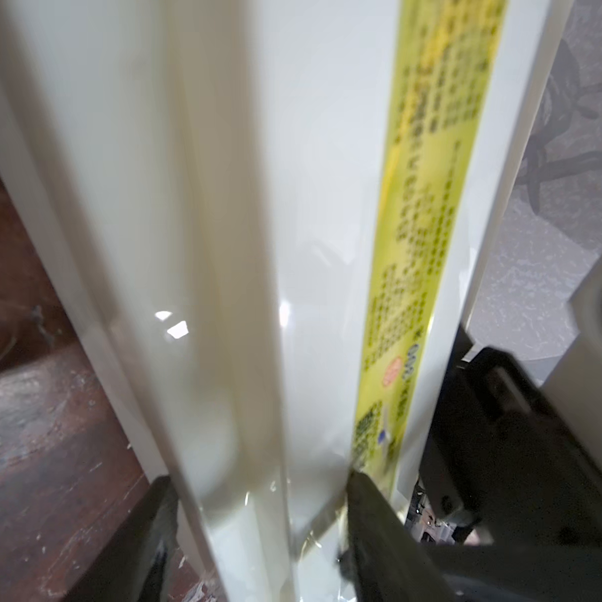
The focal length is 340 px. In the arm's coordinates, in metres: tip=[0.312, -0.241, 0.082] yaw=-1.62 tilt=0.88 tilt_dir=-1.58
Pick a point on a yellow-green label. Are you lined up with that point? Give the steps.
Yellow-green label: pixel (449, 30)
Going straight down, the gripper lands at: (261, 490)
Offset right in the picture ≈ 0.014 m
Offset up in the picture ≈ 0.098 m
Picture right, in the arm's axes = (cos(yaw), sin(yaw)) = (cos(-1.62), sin(-1.62)) = (-0.049, -0.999)
Picture up, in the arm's axes = (-sin(yaw), cos(yaw)) = (0.999, -0.049)
Move = offset right × picture right + offset up × picture up = 0.014 × (-0.049, -0.999) + 0.098 × (0.999, -0.049) = (0.097, -0.019) m
New position = tip + move = (0.312, -0.241) + (0.097, -0.019) = (0.409, -0.260) m
Length of the move = √(0.097² + (-0.019)²) = 0.099 m
Lined up (within 0.02 m)? 0.099 ≥ 0.02, so no
